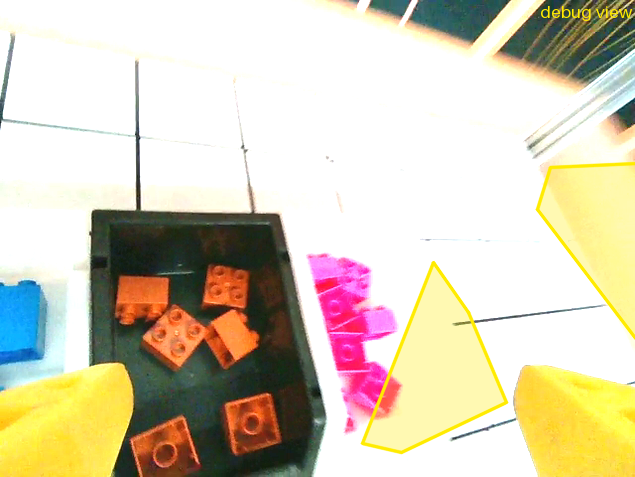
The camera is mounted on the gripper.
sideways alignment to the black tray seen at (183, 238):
9.1 centimetres to the left
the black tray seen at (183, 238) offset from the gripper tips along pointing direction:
16.6 centimetres
